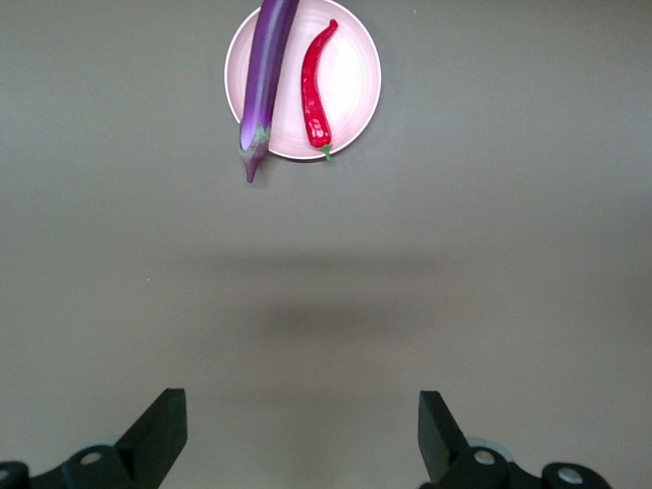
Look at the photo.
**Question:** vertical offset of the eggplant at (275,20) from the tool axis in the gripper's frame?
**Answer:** up: 0.304 meters

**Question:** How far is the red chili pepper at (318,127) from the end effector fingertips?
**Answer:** 0.404 meters

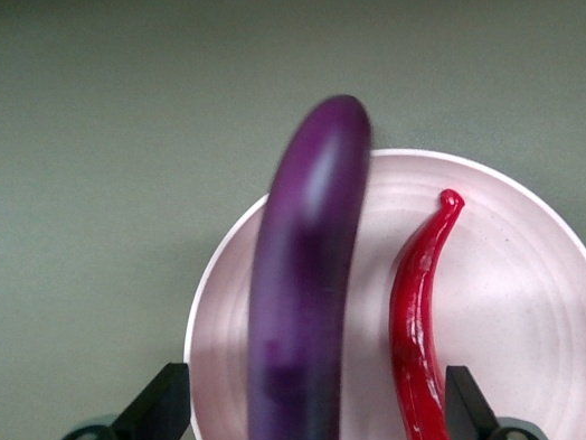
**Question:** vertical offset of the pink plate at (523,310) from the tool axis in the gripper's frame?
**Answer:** up: 0.007 meters

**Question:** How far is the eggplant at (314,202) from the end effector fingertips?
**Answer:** 0.070 meters

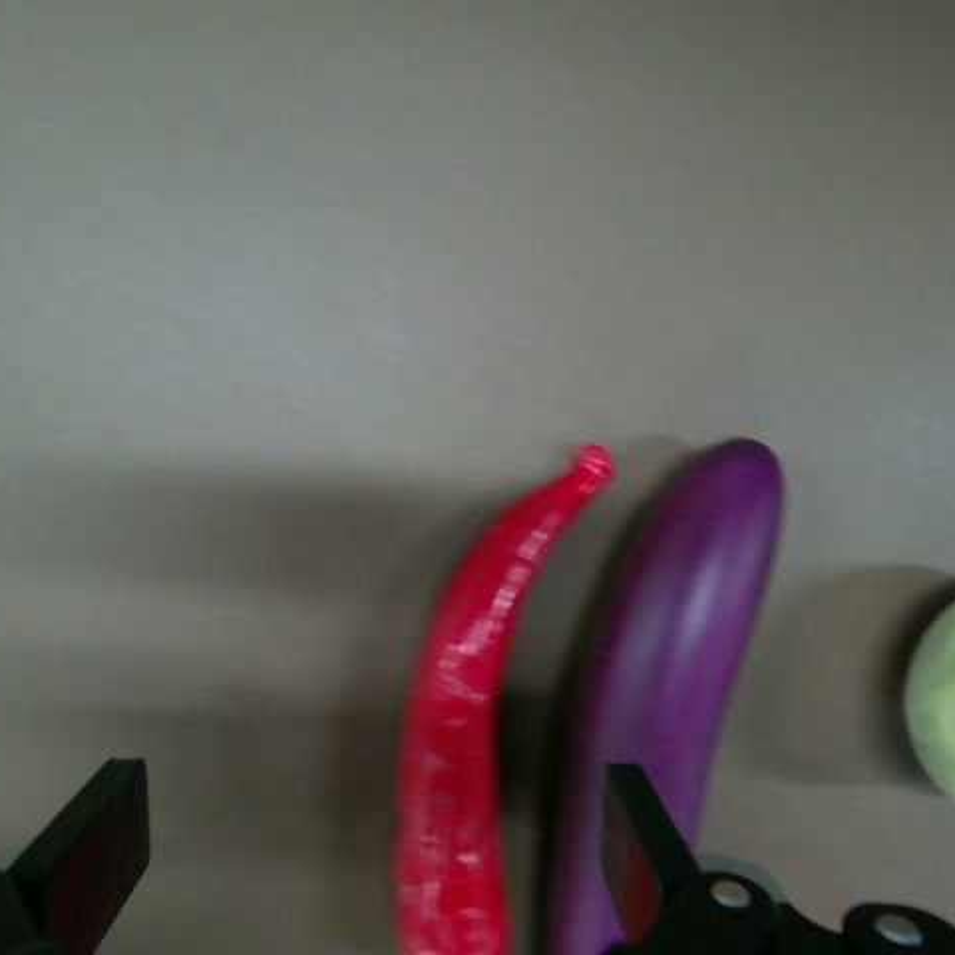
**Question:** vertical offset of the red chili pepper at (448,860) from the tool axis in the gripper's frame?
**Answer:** down: 0.048 meters

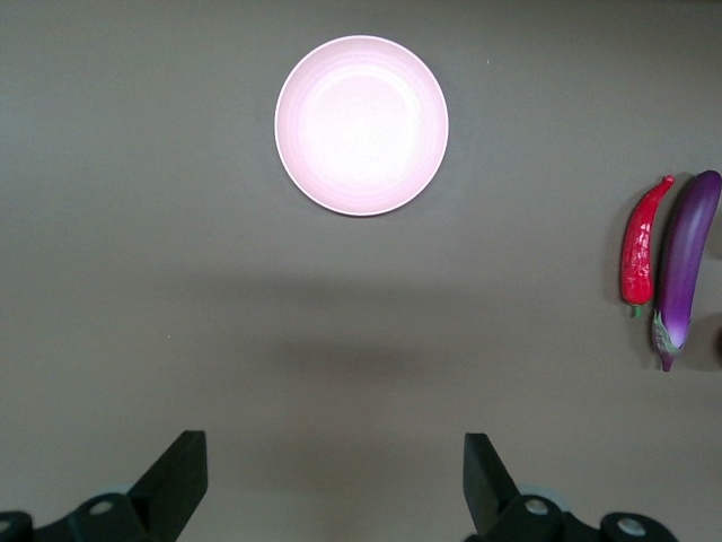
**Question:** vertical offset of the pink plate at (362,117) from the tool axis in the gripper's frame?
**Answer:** up: 0.216 meters

